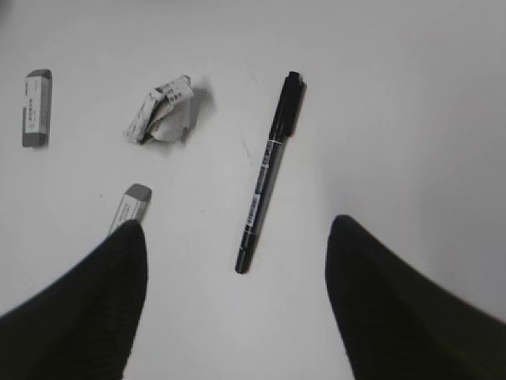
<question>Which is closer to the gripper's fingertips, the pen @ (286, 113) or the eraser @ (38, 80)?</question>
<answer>The pen</answer>
